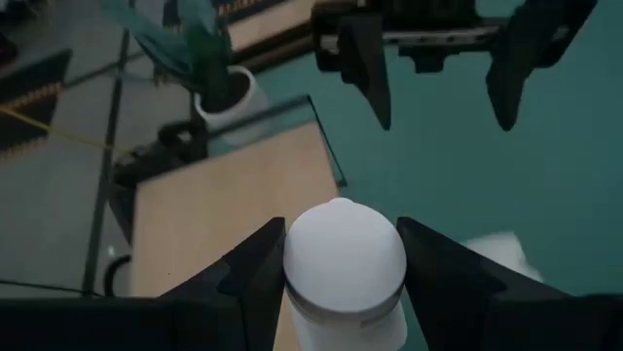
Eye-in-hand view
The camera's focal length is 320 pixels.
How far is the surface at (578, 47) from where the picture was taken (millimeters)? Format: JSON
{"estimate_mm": 420}
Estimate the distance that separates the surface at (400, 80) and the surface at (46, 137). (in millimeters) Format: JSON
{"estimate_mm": 2615}
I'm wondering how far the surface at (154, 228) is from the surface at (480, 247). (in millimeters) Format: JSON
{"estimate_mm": 337}
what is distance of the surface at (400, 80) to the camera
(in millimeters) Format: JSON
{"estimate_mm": 476}
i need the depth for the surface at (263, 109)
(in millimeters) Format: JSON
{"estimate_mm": 478}
